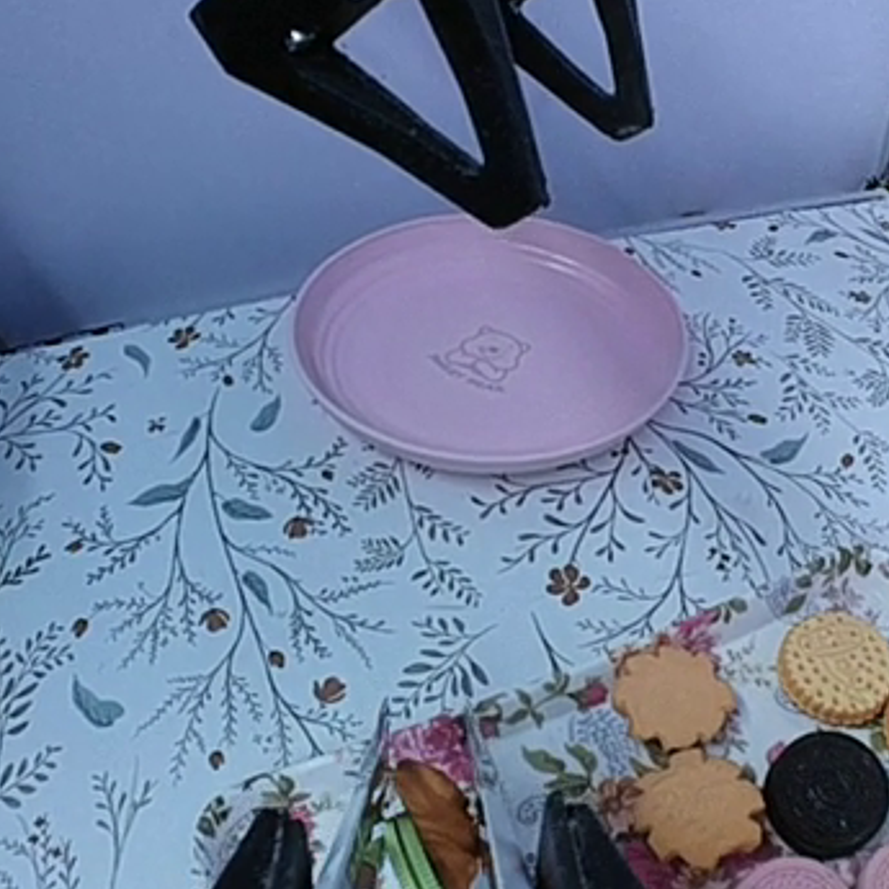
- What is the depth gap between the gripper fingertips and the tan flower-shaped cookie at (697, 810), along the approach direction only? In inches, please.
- 4.3 in
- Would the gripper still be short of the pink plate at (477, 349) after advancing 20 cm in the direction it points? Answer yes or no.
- yes
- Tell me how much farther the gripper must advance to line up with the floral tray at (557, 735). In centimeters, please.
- 15.2 cm
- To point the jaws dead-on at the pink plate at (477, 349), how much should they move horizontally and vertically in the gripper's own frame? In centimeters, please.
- 3.2 cm to the right; 8.4 cm down
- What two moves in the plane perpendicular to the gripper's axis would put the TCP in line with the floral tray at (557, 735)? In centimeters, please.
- 5.0 cm to the right; 14.7 cm down
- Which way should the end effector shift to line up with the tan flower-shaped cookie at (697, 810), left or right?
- right
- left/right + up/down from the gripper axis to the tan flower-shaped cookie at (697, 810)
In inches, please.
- 3.6 in to the right; 5.6 in down
